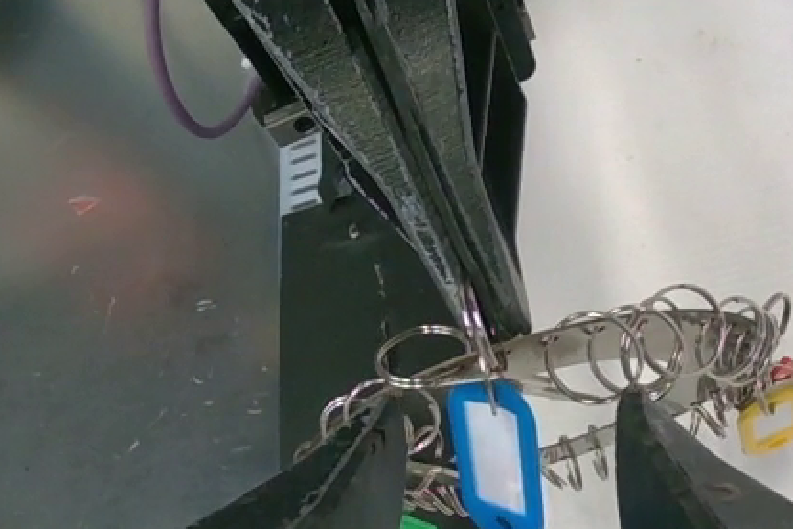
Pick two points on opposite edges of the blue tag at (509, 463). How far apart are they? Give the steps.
Physical span ≈ 1.8 cm
Edge pixels: (458, 471), (538, 460)
Span in pixels = √((538 - 458)² + (471 - 460)²) = 81 px
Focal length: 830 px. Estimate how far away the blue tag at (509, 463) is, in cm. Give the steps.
Depth = focal length · physical span / span in pixels = 830 · 1.8 / 81 = 18.4 cm
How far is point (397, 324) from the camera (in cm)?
45.0
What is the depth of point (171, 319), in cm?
49.8
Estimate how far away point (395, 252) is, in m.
0.468
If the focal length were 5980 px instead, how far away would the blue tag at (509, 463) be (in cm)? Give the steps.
Depth = focal length · physical span / span in pixels = 5980 · 1.8 / 81 = 132.9 cm
